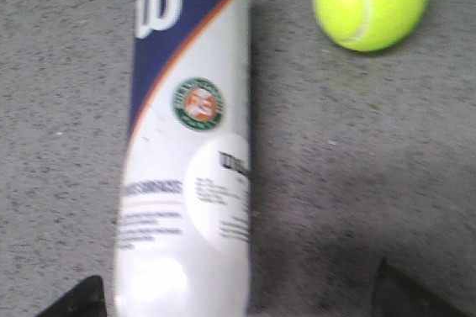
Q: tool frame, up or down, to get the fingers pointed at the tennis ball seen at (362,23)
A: It's up in the gripper's frame.
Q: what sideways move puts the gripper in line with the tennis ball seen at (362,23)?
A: It comes to 0.072 meters to the right.
